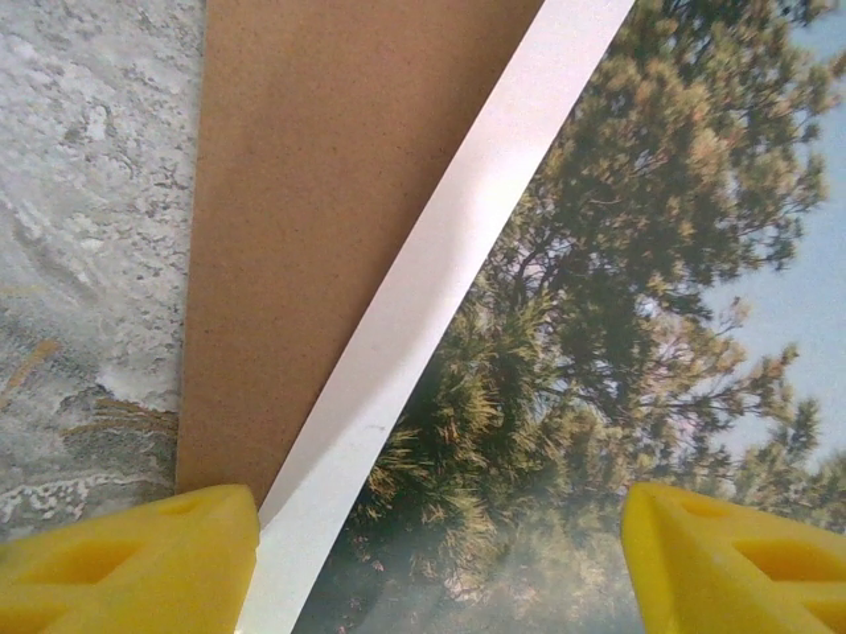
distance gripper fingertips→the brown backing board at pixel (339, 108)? 7.9 cm, roughly.
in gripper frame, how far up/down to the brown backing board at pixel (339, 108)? Shift 6.5 cm up.
